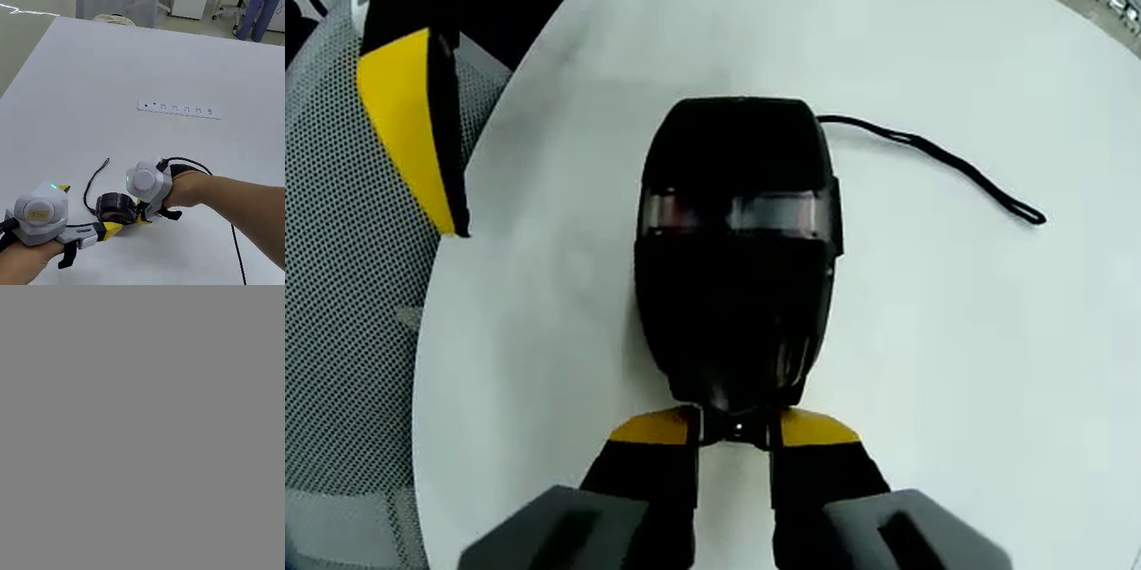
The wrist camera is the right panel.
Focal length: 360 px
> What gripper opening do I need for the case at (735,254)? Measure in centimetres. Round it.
4
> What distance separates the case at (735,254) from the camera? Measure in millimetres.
67
